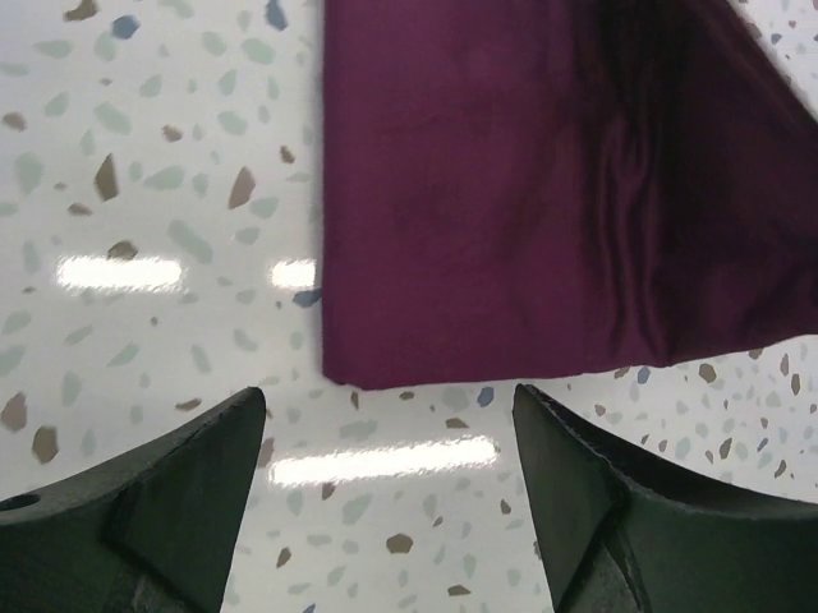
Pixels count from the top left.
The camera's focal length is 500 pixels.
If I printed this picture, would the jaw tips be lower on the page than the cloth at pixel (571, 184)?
Yes.
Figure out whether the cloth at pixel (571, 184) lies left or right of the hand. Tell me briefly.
It's right for the cloth.
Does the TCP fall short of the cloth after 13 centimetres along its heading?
Yes.
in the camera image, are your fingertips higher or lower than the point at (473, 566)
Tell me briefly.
The fingertips are higher in the camera image.
